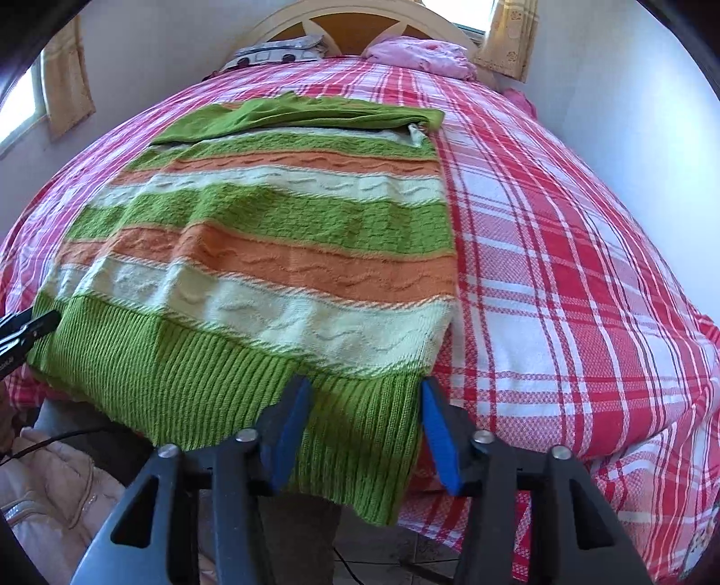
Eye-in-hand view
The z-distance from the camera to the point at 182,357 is 12 centimeters.
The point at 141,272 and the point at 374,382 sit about 18 centimeters from each other.
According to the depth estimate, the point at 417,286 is 16 centimeters from the camera.
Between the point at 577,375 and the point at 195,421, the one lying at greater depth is the point at 577,375.
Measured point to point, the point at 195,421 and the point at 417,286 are 14 centimeters apart.
